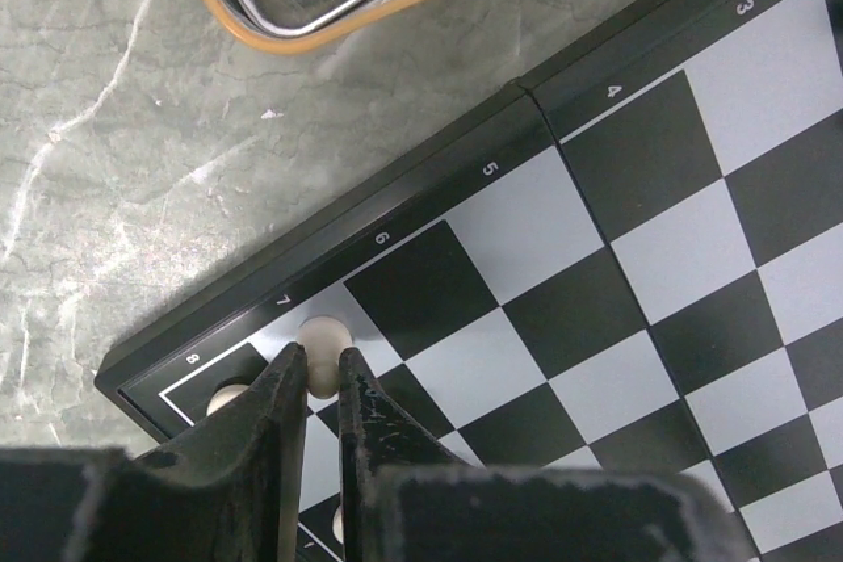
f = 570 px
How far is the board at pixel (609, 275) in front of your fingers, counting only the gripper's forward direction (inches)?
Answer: 0.8 in
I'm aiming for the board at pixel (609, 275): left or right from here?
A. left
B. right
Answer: B
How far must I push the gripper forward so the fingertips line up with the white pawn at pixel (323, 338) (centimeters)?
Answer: 0.6 cm
